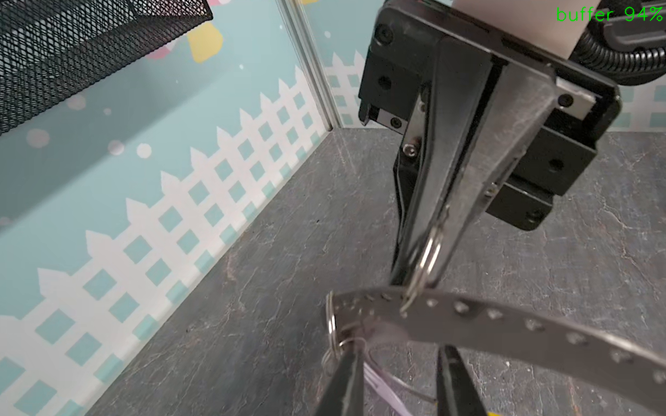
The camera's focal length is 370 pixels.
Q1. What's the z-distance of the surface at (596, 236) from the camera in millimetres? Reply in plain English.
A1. 429 millimeters, roughly.

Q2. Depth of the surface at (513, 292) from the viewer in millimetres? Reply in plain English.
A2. Close to 427 millimeters.

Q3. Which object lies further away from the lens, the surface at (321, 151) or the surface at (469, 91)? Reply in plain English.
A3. Farther: the surface at (321, 151)

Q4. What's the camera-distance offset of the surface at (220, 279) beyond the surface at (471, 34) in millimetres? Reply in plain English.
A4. Approximately 520 millimeters.

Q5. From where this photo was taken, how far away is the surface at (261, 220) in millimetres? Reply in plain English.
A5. About 718 millimeters from the camera.

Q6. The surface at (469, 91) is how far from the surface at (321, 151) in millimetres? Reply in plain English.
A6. Estimated: 723 millimeters.

